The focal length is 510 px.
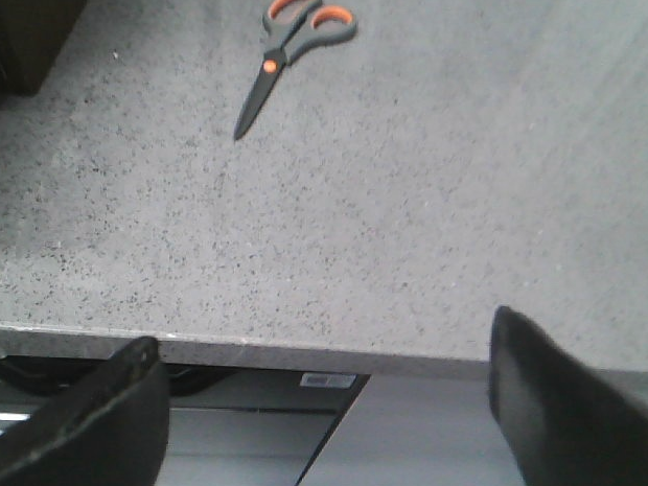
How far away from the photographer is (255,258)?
1.036ft

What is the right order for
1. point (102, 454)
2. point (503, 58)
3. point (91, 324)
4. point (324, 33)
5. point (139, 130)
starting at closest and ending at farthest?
point (102, 454), point (91, 324), point (139, 130), point (324, 33), point (503, 58)

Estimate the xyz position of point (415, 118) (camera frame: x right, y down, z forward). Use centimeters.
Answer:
(7.2, -9.9, 40.6)

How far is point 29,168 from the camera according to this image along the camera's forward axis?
32.5cm

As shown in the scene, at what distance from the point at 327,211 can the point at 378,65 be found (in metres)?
0.165

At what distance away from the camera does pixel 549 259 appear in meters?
0.351

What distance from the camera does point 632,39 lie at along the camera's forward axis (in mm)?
523

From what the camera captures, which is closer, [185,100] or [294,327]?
[294,327]

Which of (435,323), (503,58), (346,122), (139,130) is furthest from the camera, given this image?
(503,58)

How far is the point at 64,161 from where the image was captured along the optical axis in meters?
0.331

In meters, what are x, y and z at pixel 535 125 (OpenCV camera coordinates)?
(0.174, -0.096, 0.424)

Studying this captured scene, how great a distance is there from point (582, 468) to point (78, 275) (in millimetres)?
277

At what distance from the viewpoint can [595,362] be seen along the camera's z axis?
314 mm

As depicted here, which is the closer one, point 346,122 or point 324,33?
point 346,122

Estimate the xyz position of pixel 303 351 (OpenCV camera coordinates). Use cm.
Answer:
(-1.2, 6.2, 29.5)

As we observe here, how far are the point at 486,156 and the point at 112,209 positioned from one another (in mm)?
271

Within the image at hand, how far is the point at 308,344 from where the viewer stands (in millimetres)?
292

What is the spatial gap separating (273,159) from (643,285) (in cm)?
26.6

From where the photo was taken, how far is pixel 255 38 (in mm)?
429

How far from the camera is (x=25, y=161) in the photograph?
0.327 m

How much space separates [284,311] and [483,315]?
0.402ft

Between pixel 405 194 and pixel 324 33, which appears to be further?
pixel 324 33

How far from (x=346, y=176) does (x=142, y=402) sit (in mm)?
279
